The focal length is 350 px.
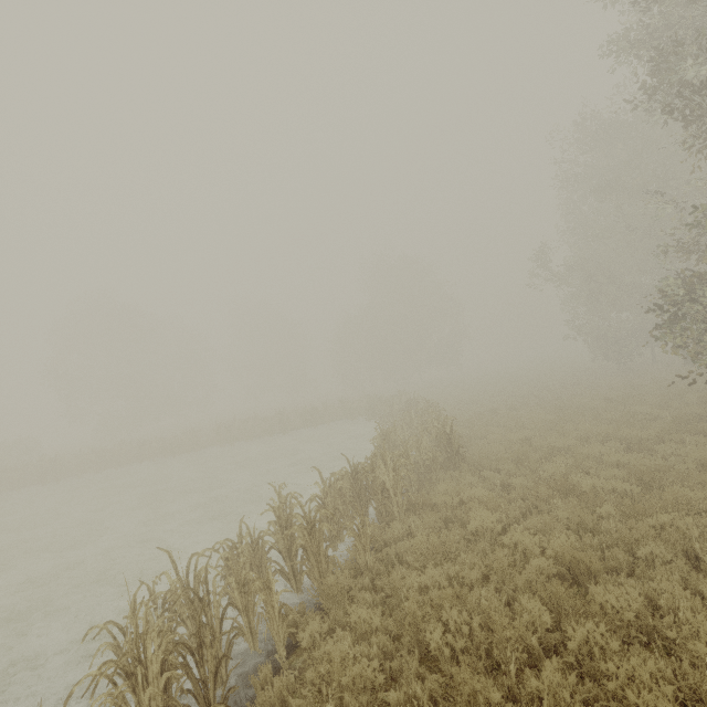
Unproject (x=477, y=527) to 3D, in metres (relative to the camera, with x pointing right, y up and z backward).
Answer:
(2.59, -3.62, -7.36)

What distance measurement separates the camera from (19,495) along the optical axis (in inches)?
886

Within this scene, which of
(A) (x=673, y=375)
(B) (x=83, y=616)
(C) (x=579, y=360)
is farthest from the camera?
(C) (x=579, y=360)

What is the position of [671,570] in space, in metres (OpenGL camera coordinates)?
(4.85, -3.31, -5.39)

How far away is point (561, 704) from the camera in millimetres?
3498

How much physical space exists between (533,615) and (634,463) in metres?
6.41

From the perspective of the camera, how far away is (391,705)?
13.6ft

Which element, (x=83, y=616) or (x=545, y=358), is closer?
(x=83, y=616)

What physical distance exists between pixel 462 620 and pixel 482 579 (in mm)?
1916

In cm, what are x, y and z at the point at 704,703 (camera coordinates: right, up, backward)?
(362, -361, -365)

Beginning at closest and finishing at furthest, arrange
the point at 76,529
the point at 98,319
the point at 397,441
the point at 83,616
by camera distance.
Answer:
the point at 83,616, the point at 397,441, the point at 76,529, the point at 98,319

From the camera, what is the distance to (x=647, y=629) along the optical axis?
4617 millimetres

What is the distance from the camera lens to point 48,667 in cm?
665

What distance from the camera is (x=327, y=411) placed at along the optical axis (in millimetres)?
28969

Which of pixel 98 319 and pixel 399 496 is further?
pixel 98 319

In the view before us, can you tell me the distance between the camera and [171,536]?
487 inches

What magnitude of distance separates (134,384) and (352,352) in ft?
88.9

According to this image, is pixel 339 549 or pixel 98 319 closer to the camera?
pixel 339 549

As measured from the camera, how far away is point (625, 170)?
19.6 m
